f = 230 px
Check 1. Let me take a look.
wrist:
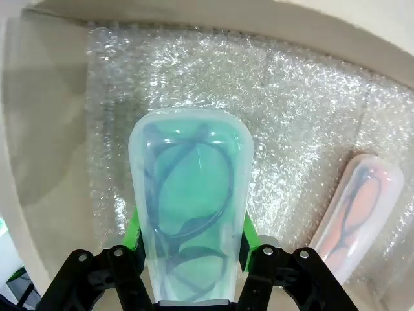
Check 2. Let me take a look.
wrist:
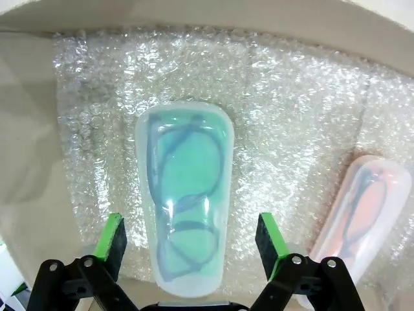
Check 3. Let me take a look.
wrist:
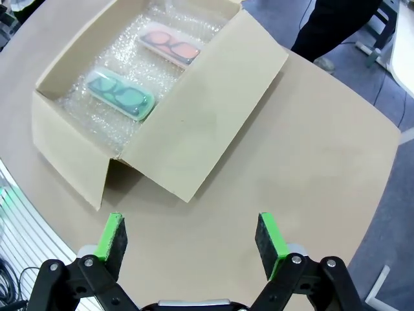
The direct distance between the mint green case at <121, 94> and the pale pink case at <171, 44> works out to 14.5 cm.
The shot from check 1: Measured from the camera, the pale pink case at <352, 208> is 17.0 cm away.
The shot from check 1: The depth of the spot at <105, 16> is 11.6 cm.
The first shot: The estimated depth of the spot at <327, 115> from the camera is 16.6 cm.
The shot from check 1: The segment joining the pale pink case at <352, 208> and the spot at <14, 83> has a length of 25.0 cm.
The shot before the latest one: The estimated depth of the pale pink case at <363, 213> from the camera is 15.3 cm.
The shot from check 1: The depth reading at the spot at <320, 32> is 9.8 cm.
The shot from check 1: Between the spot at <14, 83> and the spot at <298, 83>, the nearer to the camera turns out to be the spot at <14, 83>.
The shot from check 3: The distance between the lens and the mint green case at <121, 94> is 41.8 cm.
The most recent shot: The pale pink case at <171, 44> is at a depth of 43.5 cm.
